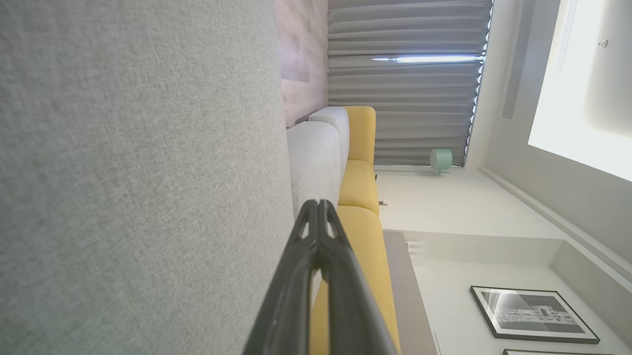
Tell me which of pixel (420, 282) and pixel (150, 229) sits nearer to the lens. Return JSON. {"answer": "pixel (150, 229)"}
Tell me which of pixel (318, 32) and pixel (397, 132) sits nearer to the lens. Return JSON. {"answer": "pixel (318, 32)"}
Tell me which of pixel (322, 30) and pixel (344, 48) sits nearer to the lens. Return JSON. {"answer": "pixel (322, 30)"}
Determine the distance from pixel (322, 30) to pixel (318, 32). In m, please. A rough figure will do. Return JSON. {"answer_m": 0.3}
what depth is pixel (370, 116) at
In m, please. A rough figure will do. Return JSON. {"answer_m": 2.7}
